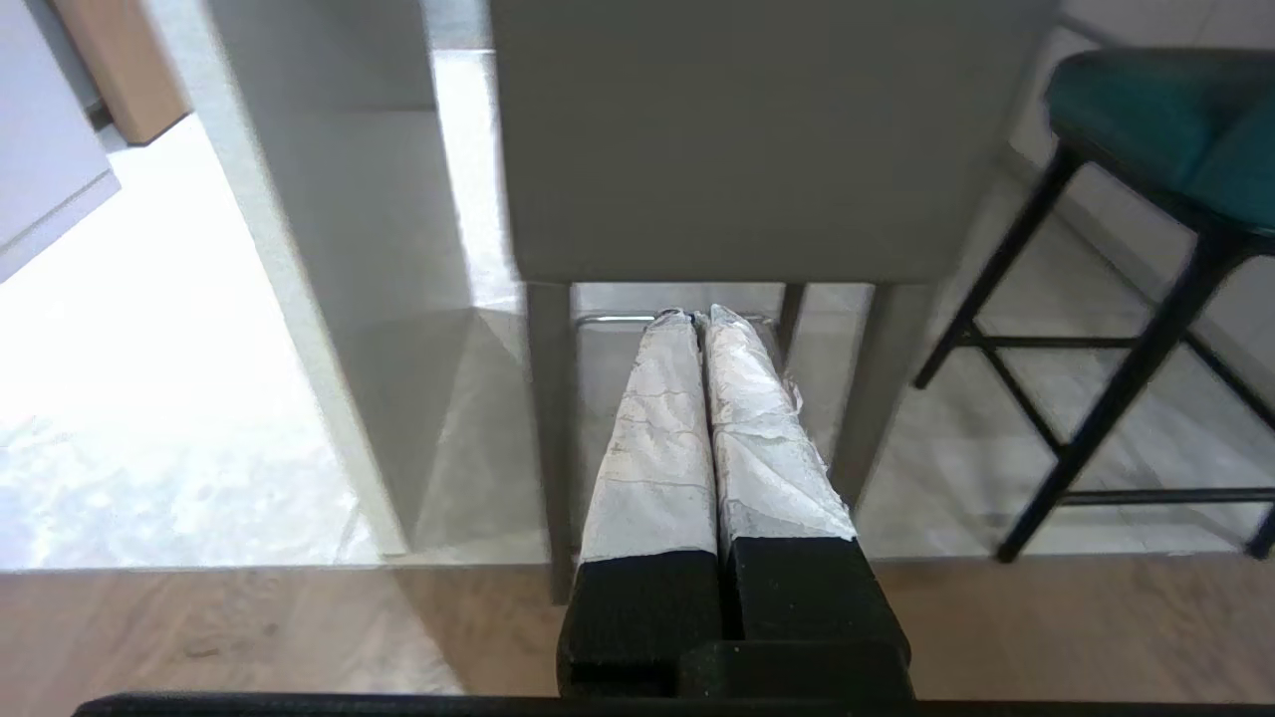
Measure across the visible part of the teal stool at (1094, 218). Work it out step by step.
Physical size ≈ 59.2 cm
Edge pixels: (1094, 52), (1094, 504)
Apparent size = 504 - 52 = 452 px
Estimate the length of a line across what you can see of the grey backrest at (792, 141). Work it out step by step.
Physical size ≈ 35.6 cm
Edge pixels: (503, 141), (1000, 141)
Apparent size = 1000 - 503 = 497 px
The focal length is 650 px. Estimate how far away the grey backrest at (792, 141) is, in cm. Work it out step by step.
Depth = focal length · physical size / apparent size = 650 · 35.6 / 497 = 46.6 cm
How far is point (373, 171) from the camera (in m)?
0.783
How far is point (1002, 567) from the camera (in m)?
0.948
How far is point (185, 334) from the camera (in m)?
1.276
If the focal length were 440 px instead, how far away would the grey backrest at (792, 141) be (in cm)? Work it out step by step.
Depth = focal length · physical size / apparent size = 440 · 35.6 / 497 = 31.5 cm
